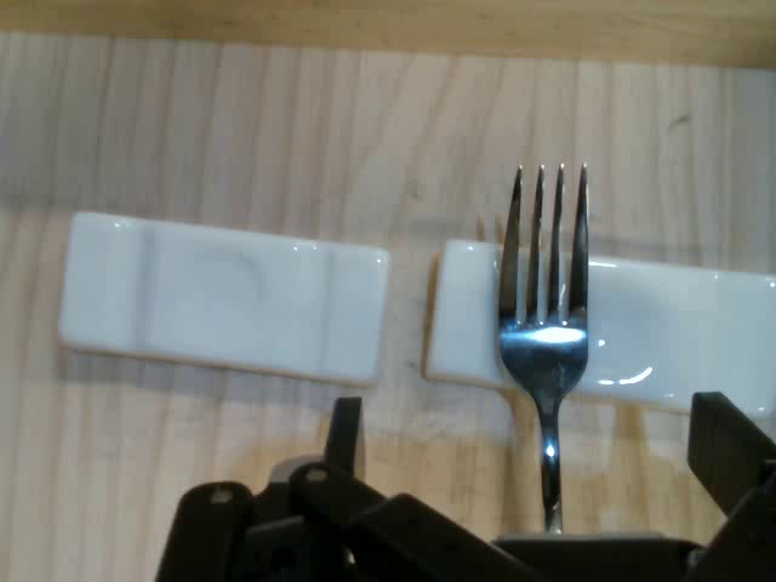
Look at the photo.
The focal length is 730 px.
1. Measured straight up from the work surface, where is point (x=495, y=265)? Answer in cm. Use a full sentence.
Measured up from the work surface, point (x=495, y=265) is at 2.3 centimetres.
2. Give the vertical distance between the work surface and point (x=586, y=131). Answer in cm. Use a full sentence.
Measured up from the work surface, point (x=586, y=131) is at 0.0 centimetres.
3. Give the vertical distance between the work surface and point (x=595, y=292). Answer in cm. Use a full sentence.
Relative to the work surface, the height of point (x=595, y=292) is 2.1 centimetres.
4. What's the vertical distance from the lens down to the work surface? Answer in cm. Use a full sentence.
The lens's height over the work surface is 24.2 centimetres.
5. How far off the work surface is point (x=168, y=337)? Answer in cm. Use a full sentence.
Relative to the work surface, the height of point (x=168, y=337) is 1.5 centimetres.
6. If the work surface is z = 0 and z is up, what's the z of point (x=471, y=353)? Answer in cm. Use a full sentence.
Point (x=471, y=353) is 1.7 centimetres above the work surface.
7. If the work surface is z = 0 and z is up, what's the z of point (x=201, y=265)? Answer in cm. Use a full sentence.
Point (x=201, y=265) is 1.9 centimetres above the work surface.
